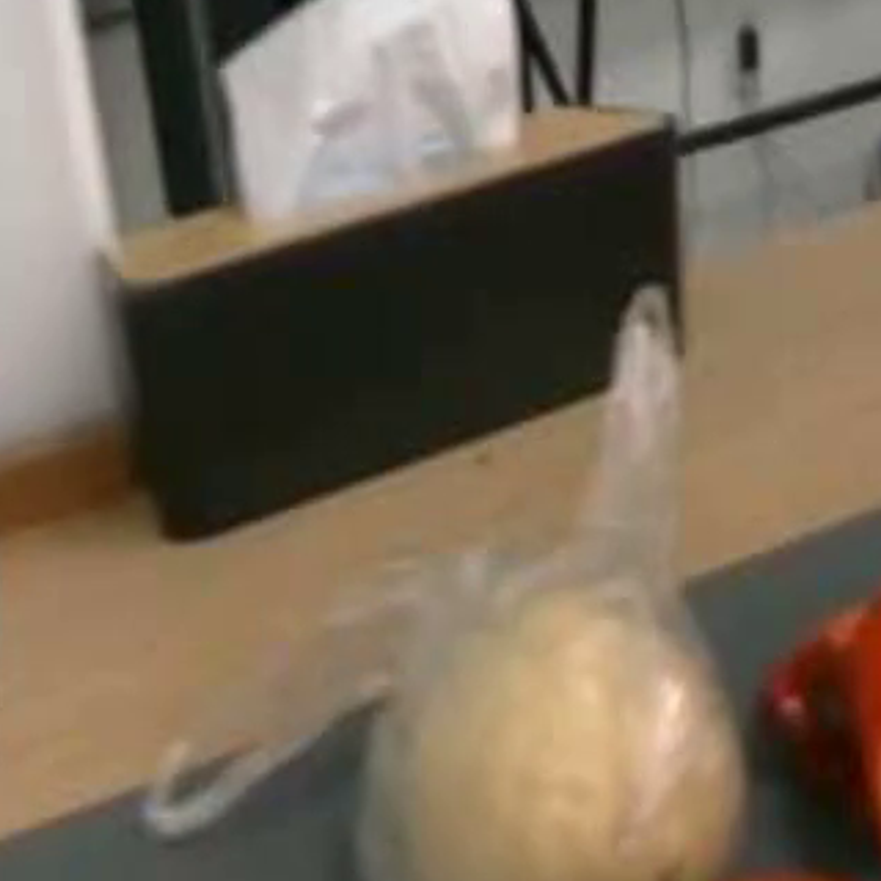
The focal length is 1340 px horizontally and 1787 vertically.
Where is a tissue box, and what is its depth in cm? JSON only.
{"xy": [306, 353], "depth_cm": 49.5}
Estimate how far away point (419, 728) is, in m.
0.295
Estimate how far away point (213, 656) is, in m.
0.432
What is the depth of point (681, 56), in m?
2.876
